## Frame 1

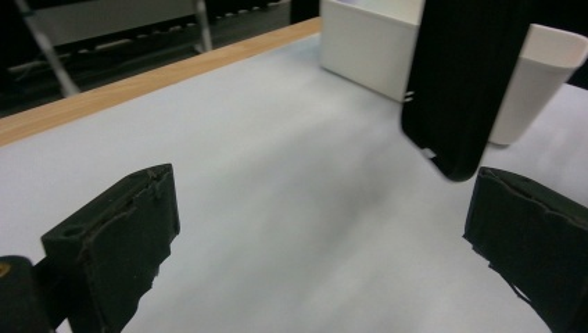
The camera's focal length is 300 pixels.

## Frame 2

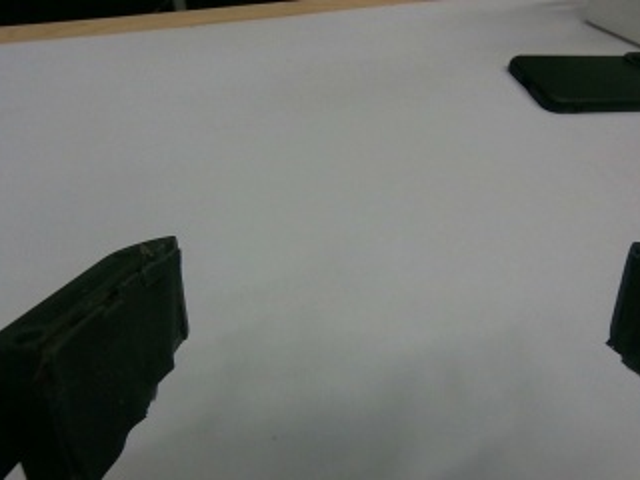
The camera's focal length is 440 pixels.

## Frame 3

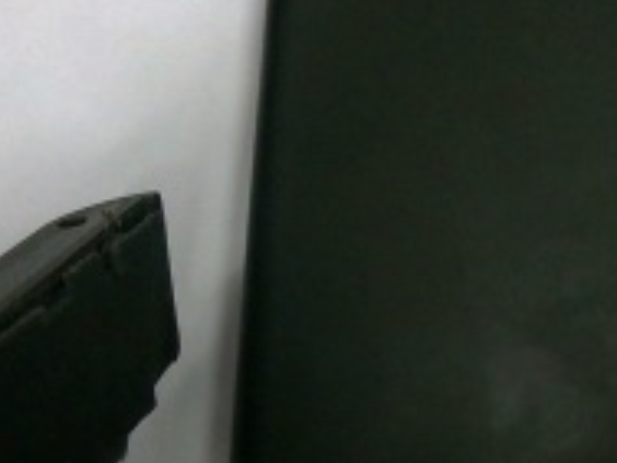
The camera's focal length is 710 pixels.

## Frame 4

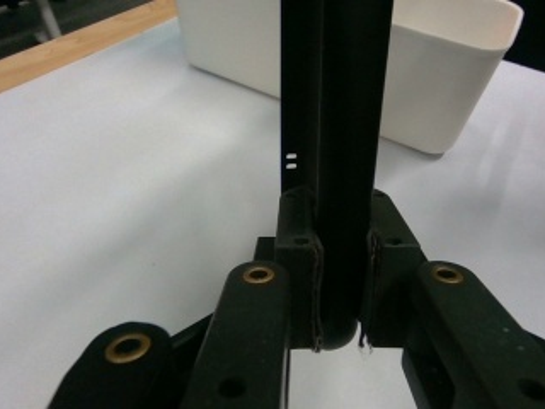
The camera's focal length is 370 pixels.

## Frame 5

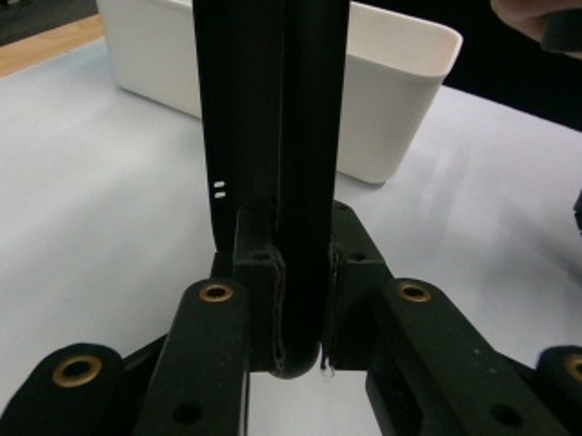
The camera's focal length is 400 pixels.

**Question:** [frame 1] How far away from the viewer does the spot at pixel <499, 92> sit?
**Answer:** 13.4 cm

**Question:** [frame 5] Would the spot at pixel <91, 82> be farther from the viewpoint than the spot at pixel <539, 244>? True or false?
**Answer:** true

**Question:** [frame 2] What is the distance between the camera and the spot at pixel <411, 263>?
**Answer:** 19.5 cm

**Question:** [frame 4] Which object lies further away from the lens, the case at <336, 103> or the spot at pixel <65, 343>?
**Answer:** the spot at pixel <65, 343>

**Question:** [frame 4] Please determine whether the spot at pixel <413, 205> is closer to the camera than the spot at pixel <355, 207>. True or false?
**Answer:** false

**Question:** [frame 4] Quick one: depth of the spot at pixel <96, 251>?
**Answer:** 22.9 cm

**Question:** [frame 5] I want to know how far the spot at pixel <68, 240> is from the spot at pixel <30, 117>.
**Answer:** 14.7 cm

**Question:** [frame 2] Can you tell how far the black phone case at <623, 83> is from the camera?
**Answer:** 31.2 cm

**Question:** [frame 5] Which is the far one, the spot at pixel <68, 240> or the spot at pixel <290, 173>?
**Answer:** the spot at pixel <68, 240>

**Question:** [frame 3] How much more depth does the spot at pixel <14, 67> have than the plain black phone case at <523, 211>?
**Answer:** 2.5 cm

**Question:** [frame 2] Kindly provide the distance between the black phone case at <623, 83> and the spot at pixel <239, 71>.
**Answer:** 29.1 cm

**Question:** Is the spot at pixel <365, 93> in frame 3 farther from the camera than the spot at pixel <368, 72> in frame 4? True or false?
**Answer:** true

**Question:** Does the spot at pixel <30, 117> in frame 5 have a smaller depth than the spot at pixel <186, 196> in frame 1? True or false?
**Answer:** false

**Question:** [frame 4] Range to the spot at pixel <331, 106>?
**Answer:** 7.1 cm

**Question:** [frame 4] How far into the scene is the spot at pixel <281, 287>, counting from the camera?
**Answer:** 7.0 cm

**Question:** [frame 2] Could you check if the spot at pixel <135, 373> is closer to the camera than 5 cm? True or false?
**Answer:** false

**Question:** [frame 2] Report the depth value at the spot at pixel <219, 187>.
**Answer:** 23.0 cm

